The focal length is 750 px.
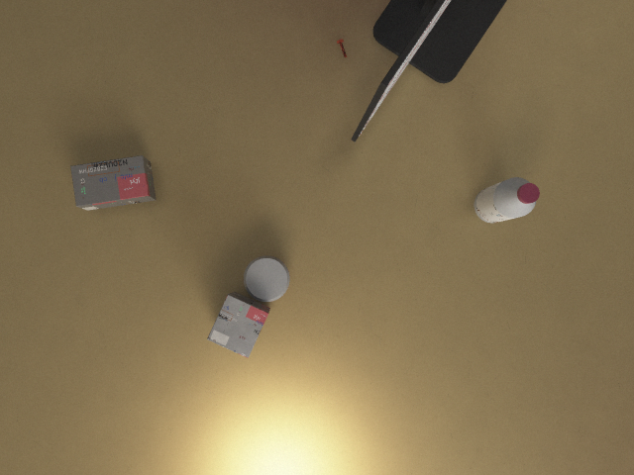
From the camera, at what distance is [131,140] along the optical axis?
130.4cm

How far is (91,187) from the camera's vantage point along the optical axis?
121.8cm

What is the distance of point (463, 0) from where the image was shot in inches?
52.51

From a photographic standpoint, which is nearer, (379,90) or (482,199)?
(379,90)

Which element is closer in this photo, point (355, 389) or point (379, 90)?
point (379, 90)

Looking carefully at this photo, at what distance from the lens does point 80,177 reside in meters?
1.218

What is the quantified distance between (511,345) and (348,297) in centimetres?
29.7

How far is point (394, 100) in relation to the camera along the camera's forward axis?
1330mm

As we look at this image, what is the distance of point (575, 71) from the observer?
1.348m

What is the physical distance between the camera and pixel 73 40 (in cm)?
130.7

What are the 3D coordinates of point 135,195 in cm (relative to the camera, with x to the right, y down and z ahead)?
(-29.7, -6.9, 122.1)

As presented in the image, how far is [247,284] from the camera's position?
1.192 m

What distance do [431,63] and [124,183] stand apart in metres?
0.568

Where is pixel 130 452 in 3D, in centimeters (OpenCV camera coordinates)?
(-32.0, 36.9, 127.9)

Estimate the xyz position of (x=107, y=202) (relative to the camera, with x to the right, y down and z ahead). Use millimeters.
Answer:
(-344, -58, 1226)

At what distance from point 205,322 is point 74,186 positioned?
0.316 meters

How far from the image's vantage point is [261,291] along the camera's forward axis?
119.3cm

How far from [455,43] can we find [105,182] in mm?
649

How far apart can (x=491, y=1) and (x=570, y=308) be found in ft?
1.825

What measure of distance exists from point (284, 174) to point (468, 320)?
0.408m
